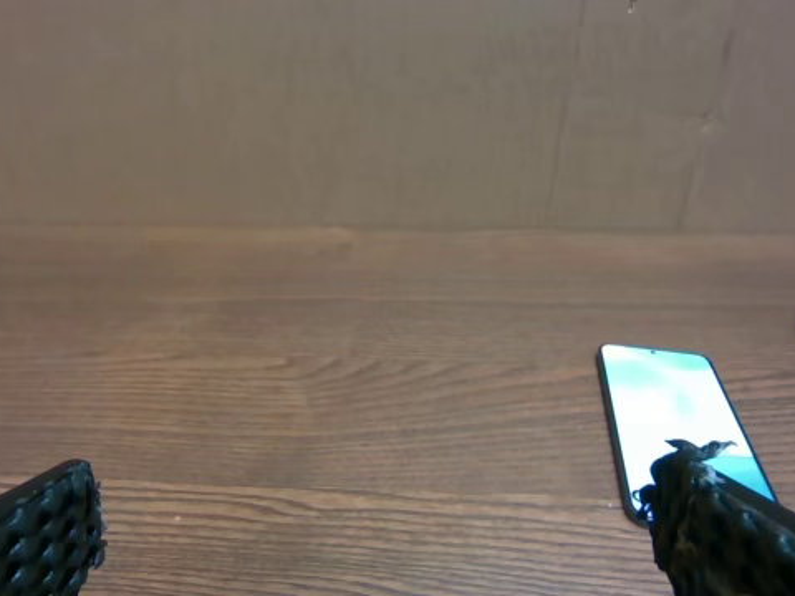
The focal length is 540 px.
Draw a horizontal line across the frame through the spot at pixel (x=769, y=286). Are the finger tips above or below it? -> Below.
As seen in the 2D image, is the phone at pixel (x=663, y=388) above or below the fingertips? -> Above.
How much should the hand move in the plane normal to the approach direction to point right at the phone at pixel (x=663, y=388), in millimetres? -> 202 millimetres right and 139 millimetres down.
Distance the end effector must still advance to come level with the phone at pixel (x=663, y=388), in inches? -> Roughly 8.9 inches.
